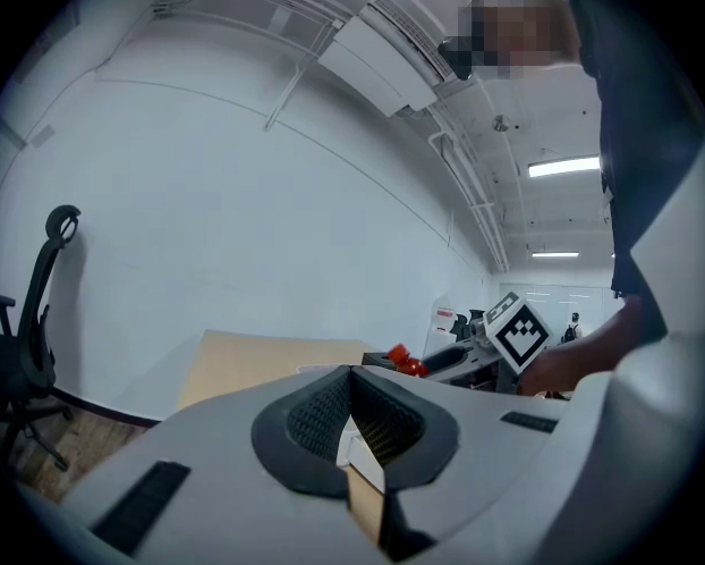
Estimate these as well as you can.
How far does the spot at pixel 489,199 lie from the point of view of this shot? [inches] Roughly 76.2 inches from the viewpoint.
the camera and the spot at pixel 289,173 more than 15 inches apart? Yep
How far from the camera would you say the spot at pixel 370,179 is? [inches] The spot at pixel 370,179 sits about 53.4 inches away.
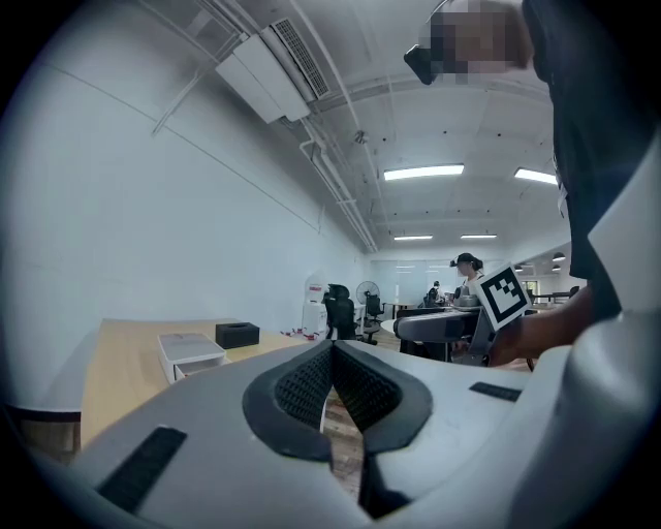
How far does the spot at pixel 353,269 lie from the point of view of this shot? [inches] Roughly 179.5 inches from the viewpoint.
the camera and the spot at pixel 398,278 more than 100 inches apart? Yep
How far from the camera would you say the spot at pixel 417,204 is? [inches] The spot at pixel 417,204 sits about 154.2 inches away.
